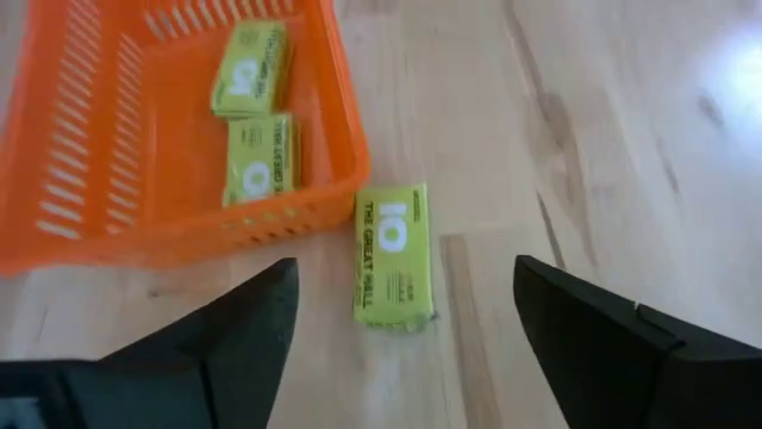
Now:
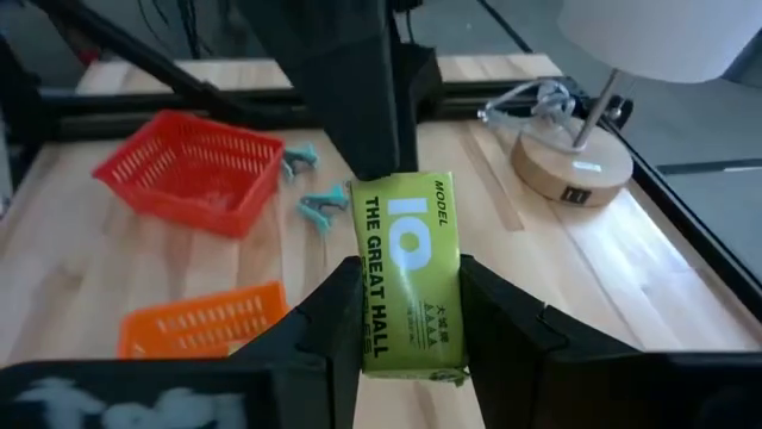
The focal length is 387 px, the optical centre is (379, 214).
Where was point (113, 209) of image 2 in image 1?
out of view
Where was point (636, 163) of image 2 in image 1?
out of view
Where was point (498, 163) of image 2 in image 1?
out of view
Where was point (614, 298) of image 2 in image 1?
out of view
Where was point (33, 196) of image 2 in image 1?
out of view
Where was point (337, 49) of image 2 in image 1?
moved
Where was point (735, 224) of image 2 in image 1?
out of view
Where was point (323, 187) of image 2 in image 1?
out of view
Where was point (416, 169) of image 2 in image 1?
moved
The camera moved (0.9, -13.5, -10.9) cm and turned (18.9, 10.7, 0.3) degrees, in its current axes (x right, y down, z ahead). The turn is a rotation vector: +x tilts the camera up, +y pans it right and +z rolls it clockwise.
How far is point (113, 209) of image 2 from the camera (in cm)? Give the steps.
Match in image 1: out of view, so can't triangulate
Depth by eye ≈ 40.6 cm
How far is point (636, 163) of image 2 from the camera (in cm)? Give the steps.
Match in image 1: out of view, so can't triangulate
Depth by eye ≈ 50.5 cm
